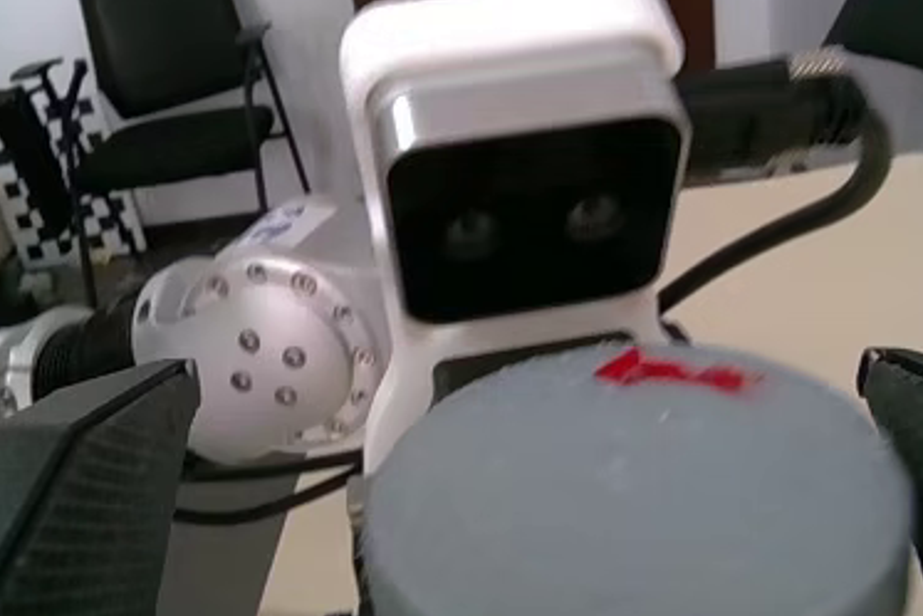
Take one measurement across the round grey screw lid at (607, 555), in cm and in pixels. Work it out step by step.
True size ≈ 4.3 cm
Edges: (367, 555), (909, 555)
Apparent size = 909 - 367 = 542 px
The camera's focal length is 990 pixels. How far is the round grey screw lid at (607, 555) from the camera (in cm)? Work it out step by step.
Distance from the camera = focal length * true size / apparent size = 990 * 4.3 / 542 = 7.9 cm
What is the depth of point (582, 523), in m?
0.079
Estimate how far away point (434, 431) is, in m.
0.096
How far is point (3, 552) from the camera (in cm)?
6.3
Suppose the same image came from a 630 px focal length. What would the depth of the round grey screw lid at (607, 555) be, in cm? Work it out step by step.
Distance from the camera = focal length * true size / apparent size = 630 * 4.3 / 542 = 5.0 cm
